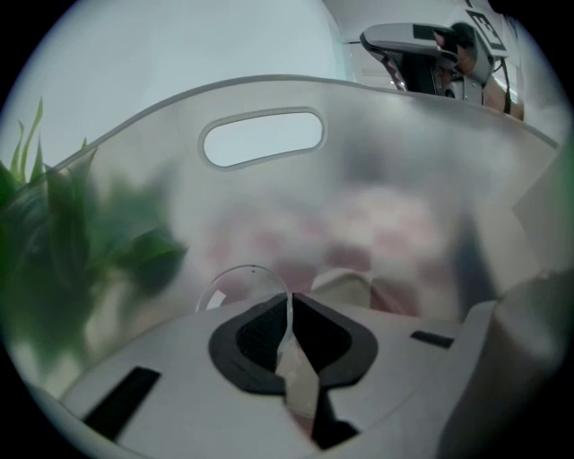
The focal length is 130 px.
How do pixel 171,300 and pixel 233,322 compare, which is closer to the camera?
pixel 233,322

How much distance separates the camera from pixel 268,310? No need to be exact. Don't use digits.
seventy-seven millimetres

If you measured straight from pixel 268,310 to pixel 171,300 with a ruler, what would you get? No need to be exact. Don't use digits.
one hundred sixteen millimetres

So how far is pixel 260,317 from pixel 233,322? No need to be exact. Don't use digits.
sixteen millimetres

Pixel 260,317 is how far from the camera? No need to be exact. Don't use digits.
sixty-nine millimetres

